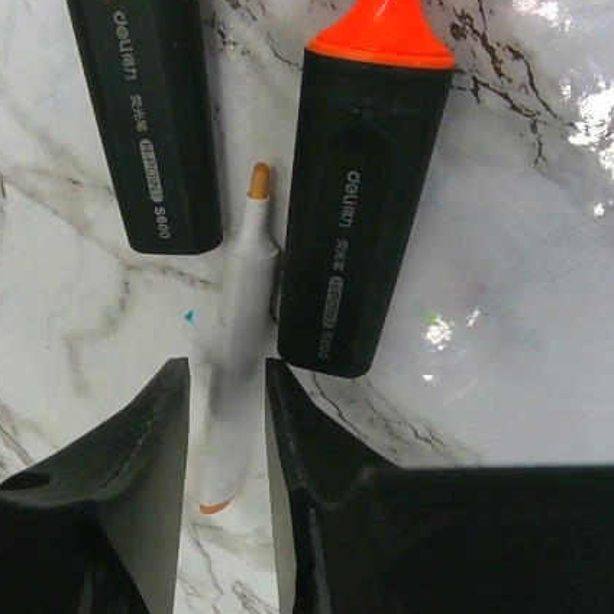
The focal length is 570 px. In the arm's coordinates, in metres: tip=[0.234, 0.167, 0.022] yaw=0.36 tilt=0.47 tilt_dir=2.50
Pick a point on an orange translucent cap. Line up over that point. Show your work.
Orange translucent cap: at (385, 29)
Spot straight below the gripper: (234, 358)
Error right in the image: about 0.033 m
Error up in the image: about 0.082 m
Image right, in the arm's axes = (cos(yaw), sin(yaw)) = (cos(0.36), sin(0.36)) = (0.936, 0.352)
Image up, in the arm's axes = (-sin(yaw), cos(yaw)) = (-0.352, 0.936)
Move = error right * image right + error up * image up = 0.033 * (0.936, 0.352) + 0.082 * (-0.352, 0.936) = (0.002, 0.088) m
Target = tip + move = (0.234, 0.167) + (0.002, 0.088) = (0.236, 0.255) m
Distance to move = sqrt(0.002^2 + 0.088^2) = 0.088 m
Already lined up (within 0.02 m)? 0.088 >= 0.02, so no
